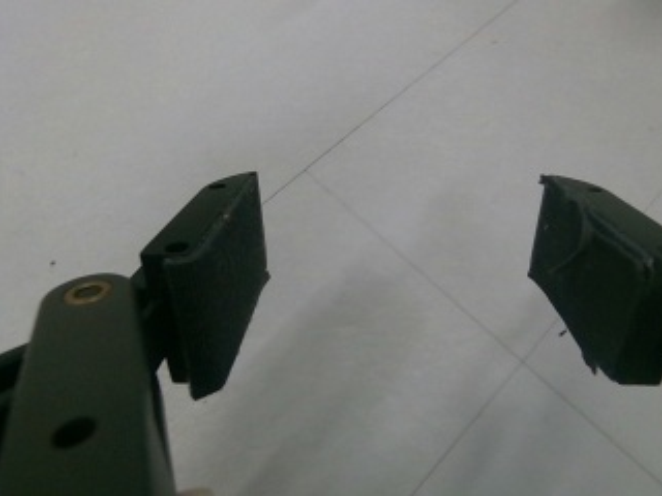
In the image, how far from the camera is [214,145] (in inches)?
6.45

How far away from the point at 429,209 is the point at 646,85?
101 millimetres

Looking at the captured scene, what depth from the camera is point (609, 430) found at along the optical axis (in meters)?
0.11

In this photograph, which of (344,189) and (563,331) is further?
(344,189)

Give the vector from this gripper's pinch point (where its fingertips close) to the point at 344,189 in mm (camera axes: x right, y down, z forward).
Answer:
(-9, -15, 45)

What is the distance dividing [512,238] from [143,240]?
0.12 metres

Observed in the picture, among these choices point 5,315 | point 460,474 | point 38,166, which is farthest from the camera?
point 38,166

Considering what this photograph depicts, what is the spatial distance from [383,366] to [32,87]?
0.17 m

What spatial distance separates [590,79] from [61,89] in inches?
8.00

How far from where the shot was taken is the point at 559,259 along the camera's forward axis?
9.6cm

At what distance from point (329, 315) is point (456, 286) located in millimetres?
39

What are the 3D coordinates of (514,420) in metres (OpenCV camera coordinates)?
(0.049, 0.047, 0.117)

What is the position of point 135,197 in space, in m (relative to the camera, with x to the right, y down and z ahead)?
(-0.065, -0.017, 0.157)

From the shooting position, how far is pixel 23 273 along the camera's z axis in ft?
0.48

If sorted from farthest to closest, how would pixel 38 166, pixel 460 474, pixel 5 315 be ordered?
1. pixel 38 166
2. pixel 5 315
3. pixel 460 474

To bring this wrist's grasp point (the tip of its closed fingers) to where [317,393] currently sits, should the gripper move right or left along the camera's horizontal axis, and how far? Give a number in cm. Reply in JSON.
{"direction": "left", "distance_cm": 1.8}

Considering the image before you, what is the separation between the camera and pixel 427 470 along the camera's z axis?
11.4cm

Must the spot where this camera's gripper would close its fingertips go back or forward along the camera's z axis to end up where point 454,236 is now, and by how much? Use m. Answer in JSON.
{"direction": "forward", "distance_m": 0.035}

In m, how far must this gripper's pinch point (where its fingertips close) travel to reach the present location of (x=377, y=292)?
0.03

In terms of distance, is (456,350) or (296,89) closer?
(456,350)

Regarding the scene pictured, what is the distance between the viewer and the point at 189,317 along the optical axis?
0.08 m

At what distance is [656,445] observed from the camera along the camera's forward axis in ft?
0.36

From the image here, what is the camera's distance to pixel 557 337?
12.5cm

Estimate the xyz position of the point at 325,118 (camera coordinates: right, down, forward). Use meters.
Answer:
(-0.002, -0.047, 0.165)

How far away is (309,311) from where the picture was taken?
0.14 m

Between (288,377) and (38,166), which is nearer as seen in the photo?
(288,377)

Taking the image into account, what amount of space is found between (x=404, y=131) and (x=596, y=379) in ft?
0.33
